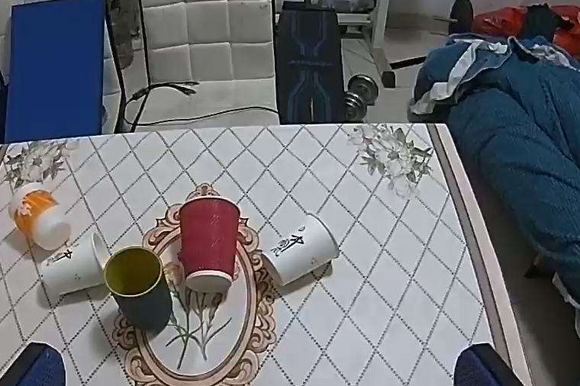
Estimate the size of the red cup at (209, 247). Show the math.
Physical size ≈ 13.1 cm
Opposite edges: (209, 196), (209, 293)
Size in pixels = 293 − 196 = 97 px
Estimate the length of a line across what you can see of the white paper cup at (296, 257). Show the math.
Physical size ≈ 9.9 cm
Opposite edges: (272, 278), (328, 230)
Size in pixels = √((328 − 272)² + (278 − 230)²) = 74 px
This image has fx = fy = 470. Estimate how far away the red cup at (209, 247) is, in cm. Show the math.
Depth = focal length × physical size / size in pixels = 470 × 13.1 / 97 = 63.5 cm
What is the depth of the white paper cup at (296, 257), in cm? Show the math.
Depth = focal length × physical size / size in pixels = 470 × 9.9 / 74 = 62.9 cm
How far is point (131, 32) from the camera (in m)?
2.394
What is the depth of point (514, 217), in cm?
134.9
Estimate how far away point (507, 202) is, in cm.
138.3
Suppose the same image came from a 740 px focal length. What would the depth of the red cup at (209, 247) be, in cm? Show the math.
Depth = focal length × physical size / size in pixels = 740 × 13.1 / 97 = 99.9 cm
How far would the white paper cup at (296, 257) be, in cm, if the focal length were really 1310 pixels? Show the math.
Depth = focal length × physical size / size in pixels = 1310 × 9.9 / 74 = 175.3 cm
